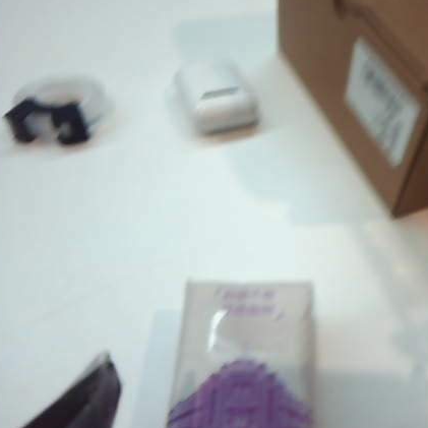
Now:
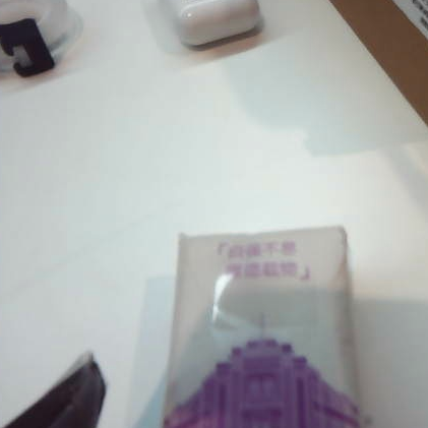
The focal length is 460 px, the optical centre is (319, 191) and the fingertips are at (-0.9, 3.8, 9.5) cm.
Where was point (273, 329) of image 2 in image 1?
[253, 352]
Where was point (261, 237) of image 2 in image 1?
[249, 286]
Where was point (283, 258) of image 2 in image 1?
[264, 302]
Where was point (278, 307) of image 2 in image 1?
[258, 337]
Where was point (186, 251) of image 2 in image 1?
[192, 292]
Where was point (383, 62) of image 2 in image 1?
[353, 158]
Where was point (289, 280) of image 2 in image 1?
[267, 318]
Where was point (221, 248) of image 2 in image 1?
[218, 291]
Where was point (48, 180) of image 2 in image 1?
[79, 229]
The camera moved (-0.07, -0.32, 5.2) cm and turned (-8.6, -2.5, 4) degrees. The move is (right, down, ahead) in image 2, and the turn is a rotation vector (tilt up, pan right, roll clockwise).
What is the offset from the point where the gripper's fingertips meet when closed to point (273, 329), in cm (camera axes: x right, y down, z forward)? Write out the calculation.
Match in image 1: (253, 352)
Lens distortion: small
Corrected for the turn = (253, 352) rotated by (8.6, 2.5, -4) degrees = (284, 281)
Shift in y = 281 - 329 = -48 px
Pixels from centre = 281 - 191 = 90 px
Depth = (focal length * move down - pixels from centre * move ahead) / shift = (460 * (-0.32) - 90 * 5.2) / (-48) = (-147.2 - 468) / (-48) = -615.2 / (-48) = 12.8 cm
Right of the camera = (x - centre x) * depth / focal length = (273 - 319) * 12.8 / 460 = -1.3 cm
Down from the camera = (y - centre y) * depth / focal length = (329 - 191) * 12.8 / 460 = 3.8 cm
From the fingertips = (right, down, depth) - fingertips = (-1.3, 3.8, 12.8) - (-0.9, 3.8, 9.5) = (-0.4, 0.0, 3.3) cm
Would closing now pinch that exact spot? no
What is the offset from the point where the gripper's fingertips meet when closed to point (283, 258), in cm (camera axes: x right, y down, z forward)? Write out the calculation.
Match in image 1: (264, 302)
Lens distortion: small
Corrected for the turn = (264, 302) rotated by (8.6, 2.5, -4) degrees = (291, 233)
Shift in y = 233 - 258 = -25 px
Pixels from centre = 233 - 191 = 42 px
Depth = (focal length * move down - pixels from centre * move ahead) / shift = (460 * (-0.32) - 42 * 5.2) / (-25) = (-147.2 - 218.4) / (-25) = -365.6 / (-25) = 14.6 cm
Right of the camera = (x - centre x) * depth / focal length = (283 - 319) * 14.6 / 460 = -1.1 cm
Down from the camera = (y - centre y) * depth / focal length = (258 - 191) * 14.6 / 460 = 2.1 cm
From the fingertips = (right, down, depth) - fingertips = (-1.1, 2.1, 14.6) - (-0.9, 3.8, 9.5) = (-0.2, -1.7, 5.1) cm
Would closing now pinch that exact spot? no
